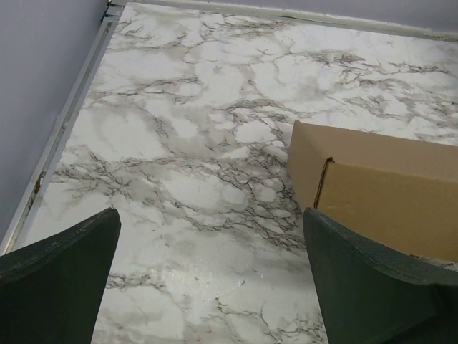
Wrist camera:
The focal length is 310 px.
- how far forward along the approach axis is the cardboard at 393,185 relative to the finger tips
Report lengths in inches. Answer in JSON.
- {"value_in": 2}
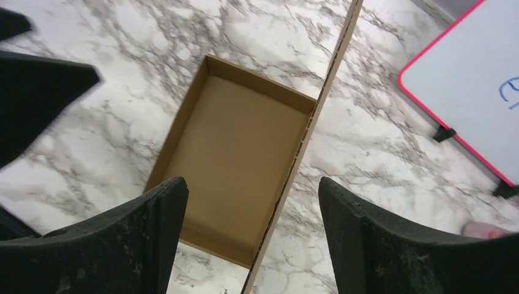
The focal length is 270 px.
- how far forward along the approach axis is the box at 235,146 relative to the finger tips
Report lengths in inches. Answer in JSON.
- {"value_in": 8}
